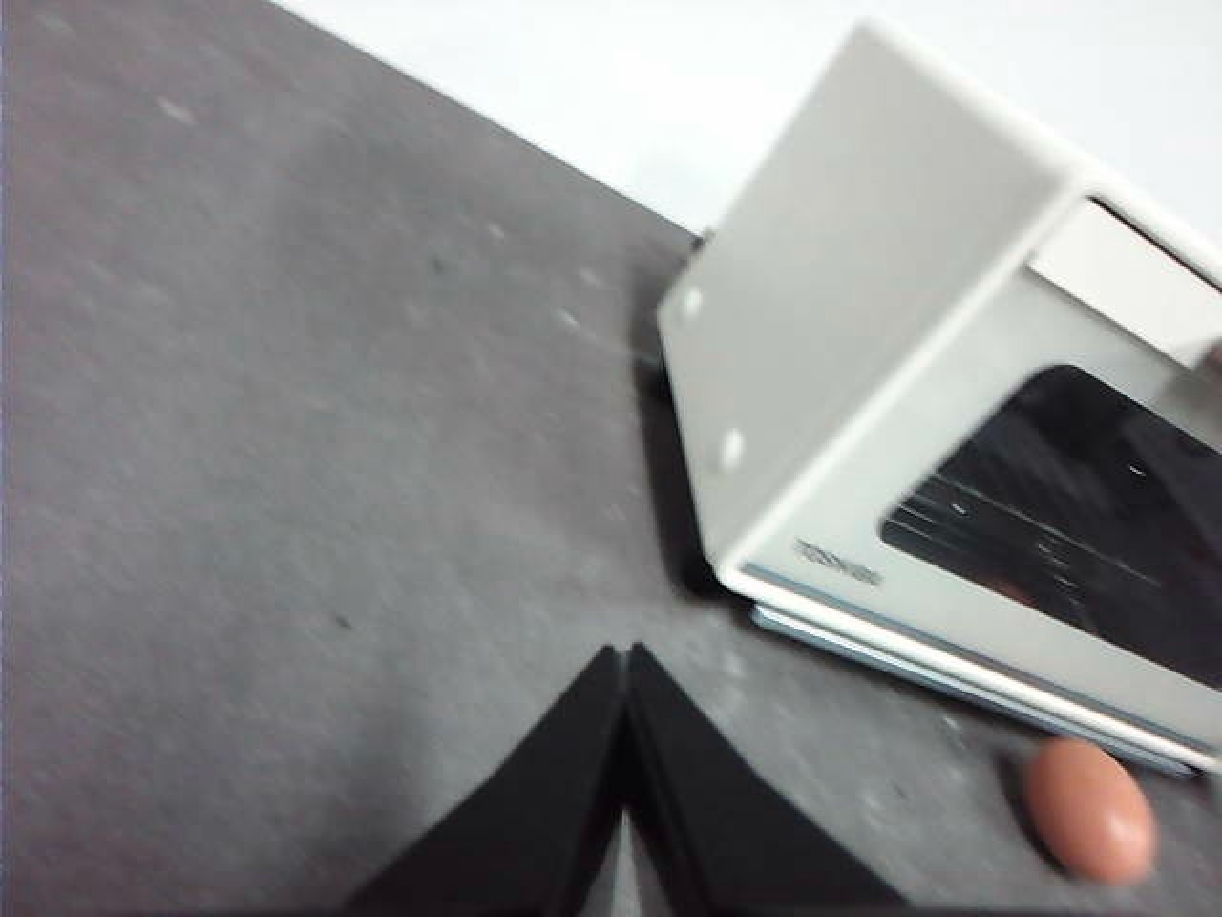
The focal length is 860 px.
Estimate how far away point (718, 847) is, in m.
0.072
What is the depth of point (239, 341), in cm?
32.2
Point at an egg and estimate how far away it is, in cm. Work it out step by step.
Pixel: (1093, 812)
Edge pixels: (1052, 851), (1129, 774)
Span in the image = √((1129 - 1052)² + (851 - 774)²) = 109 px
Physical span ≈ 4.5 cm
Distance from the camera = focal length · physical span / span in the image = 860 · 4.5 / 109 = 35.5 cm
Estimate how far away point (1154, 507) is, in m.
0.318
